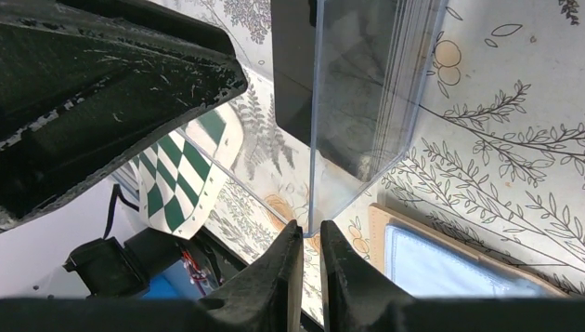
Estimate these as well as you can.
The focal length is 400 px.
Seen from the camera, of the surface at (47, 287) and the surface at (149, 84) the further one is the surface at (47, 287).
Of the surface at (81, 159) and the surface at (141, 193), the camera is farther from the surface at (141, 193).
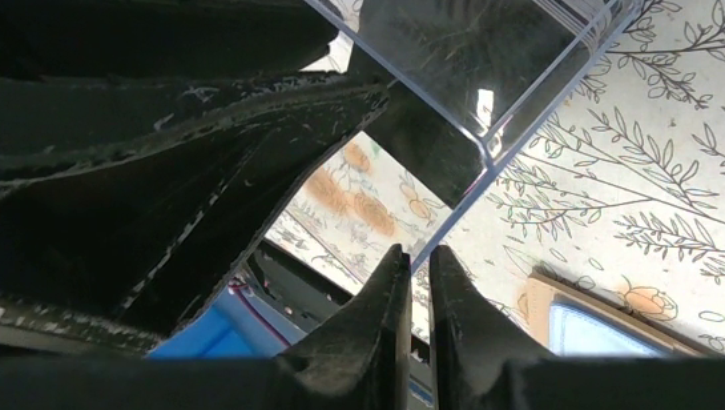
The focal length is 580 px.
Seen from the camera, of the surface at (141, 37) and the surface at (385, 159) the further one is the surface at (385, 159).
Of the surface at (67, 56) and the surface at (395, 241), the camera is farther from the surface at (395, 241).
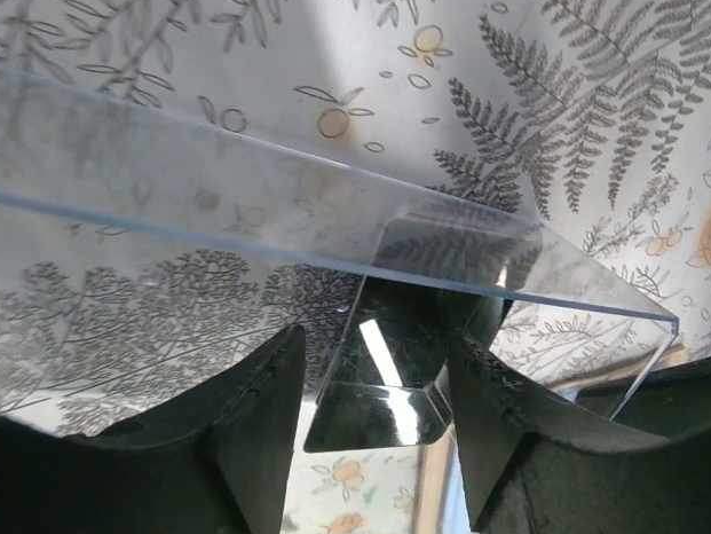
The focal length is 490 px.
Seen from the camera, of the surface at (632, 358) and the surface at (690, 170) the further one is the surface at (632, 358).
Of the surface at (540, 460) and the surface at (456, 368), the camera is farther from the surface at (456, 368).
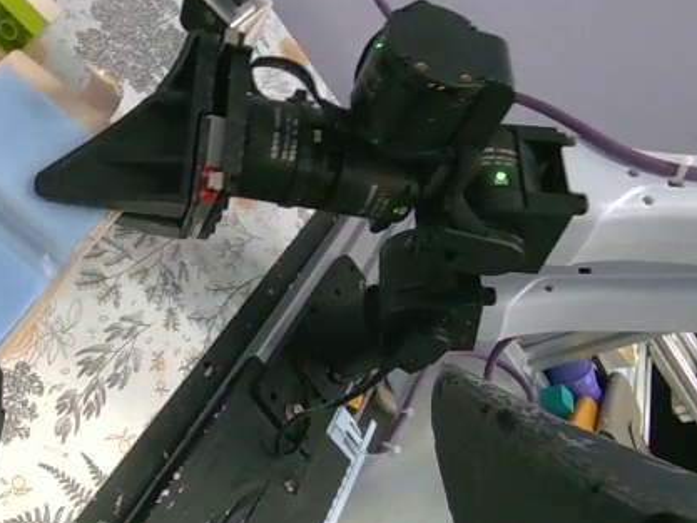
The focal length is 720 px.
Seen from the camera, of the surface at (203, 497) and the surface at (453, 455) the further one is the surface at (203, 497).
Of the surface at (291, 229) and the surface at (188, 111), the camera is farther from the surface at (291, 229).
